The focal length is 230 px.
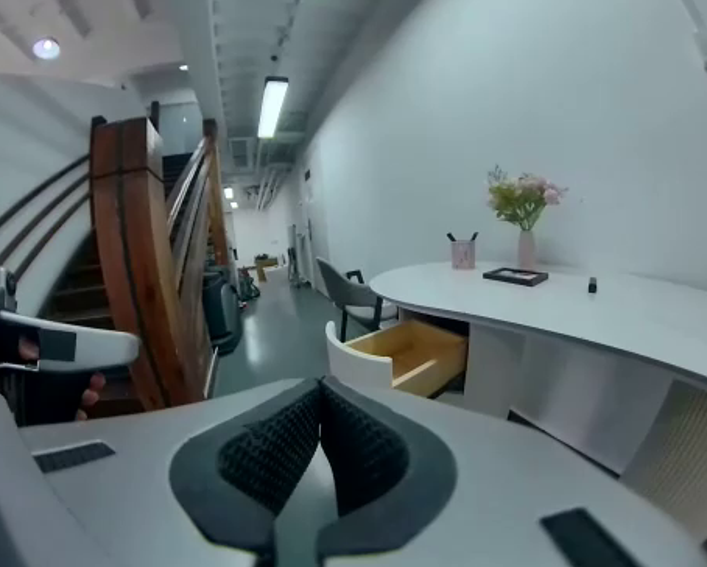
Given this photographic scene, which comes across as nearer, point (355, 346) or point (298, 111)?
point (355, 346)

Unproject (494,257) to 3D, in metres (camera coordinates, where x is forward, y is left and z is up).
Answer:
(0.961, -0.615, 0.100)

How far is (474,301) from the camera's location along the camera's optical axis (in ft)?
1.74

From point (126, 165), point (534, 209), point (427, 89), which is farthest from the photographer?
point (427, 89)

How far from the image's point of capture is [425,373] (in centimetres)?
54.0

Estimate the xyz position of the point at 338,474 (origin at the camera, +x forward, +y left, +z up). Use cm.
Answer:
(9.7, 0.4, -9.1)

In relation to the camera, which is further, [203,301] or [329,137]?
[329,137]

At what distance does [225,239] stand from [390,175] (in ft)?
6.21

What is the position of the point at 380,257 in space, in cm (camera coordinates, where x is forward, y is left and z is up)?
(182.9, -21.5, 19.8)

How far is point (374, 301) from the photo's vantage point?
1301mm

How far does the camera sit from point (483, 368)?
58.7 centimetres

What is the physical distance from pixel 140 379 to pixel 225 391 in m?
1.01

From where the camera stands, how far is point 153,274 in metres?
0.48

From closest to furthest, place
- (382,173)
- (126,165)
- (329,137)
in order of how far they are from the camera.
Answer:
(126,165) < (382,173) < (329,137)

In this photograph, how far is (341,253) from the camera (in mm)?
2534

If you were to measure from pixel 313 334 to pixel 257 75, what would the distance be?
2786mm

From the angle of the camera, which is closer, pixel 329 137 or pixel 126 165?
pixel 126 165

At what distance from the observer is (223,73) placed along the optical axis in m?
1.60

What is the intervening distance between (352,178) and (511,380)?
1.95 m

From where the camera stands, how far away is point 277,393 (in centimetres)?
9.4

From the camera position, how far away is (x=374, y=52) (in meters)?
1.29

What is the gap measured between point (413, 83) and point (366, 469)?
1634mm

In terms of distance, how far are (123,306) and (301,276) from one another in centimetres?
387.0
